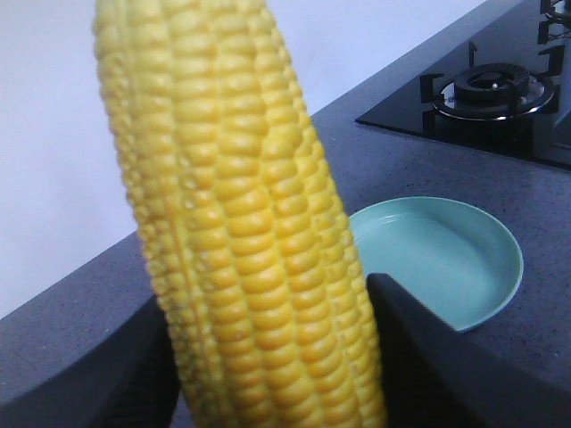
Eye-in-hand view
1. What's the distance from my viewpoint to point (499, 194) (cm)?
approx. 54 cm
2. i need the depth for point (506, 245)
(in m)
approx. 0.45 m
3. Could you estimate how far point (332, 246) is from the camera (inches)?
approx. 4 in
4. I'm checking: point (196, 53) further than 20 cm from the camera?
no
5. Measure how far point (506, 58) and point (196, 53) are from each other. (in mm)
approx. 886 mm
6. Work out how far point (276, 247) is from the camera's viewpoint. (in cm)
approx. 8 cm
